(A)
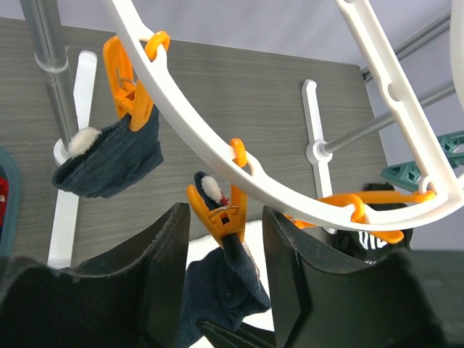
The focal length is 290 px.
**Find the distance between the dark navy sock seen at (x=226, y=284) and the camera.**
22.5 centimetres

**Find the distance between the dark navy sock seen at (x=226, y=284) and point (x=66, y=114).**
25.7 centimetres

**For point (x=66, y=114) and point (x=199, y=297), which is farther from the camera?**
point (x=66, y=114)

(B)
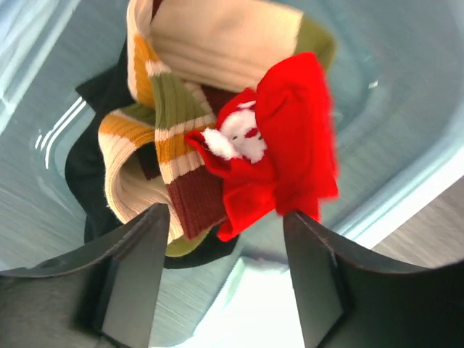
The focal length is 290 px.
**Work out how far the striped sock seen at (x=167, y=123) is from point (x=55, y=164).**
14.8 centimetres

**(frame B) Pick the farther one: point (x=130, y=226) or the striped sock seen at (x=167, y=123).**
the striped sock seen at (x=167, y=123)

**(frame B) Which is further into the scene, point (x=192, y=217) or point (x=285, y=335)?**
point (x=285, y=335)

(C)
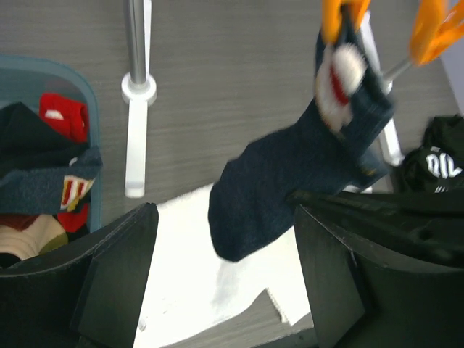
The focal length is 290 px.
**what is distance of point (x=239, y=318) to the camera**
45.5 centimetres

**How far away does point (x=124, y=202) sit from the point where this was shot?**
44.9 centimetres

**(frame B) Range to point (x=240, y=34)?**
21.8 centimetres

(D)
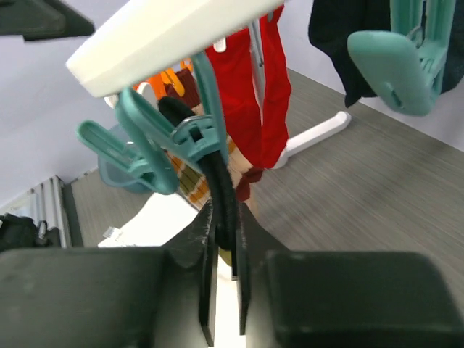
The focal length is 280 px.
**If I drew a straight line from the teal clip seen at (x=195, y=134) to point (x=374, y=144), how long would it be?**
55.7 centimetres

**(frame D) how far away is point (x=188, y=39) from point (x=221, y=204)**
6.1 centimetres

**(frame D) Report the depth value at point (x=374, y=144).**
57.2 centimetres

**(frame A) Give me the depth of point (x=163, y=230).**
10.2 centimetres

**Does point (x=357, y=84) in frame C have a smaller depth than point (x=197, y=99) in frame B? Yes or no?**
yes

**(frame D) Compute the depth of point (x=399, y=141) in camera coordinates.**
56.0 centimetres

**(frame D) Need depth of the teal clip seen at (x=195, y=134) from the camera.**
10.6 centimetres

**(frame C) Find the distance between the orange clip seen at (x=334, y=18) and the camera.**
14.9 centimetres

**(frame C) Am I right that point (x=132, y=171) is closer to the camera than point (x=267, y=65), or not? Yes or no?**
yes

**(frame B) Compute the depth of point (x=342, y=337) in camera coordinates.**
7.5 centimetres

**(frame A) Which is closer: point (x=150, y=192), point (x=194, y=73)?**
point (x=150, y=192)

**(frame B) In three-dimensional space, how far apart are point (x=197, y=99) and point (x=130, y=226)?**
13.9 centimetres

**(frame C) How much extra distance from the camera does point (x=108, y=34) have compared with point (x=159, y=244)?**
7.2 centimetres

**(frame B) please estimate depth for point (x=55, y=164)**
25.3 centimetres

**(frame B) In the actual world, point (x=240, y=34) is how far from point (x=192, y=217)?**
14.3 centimetres

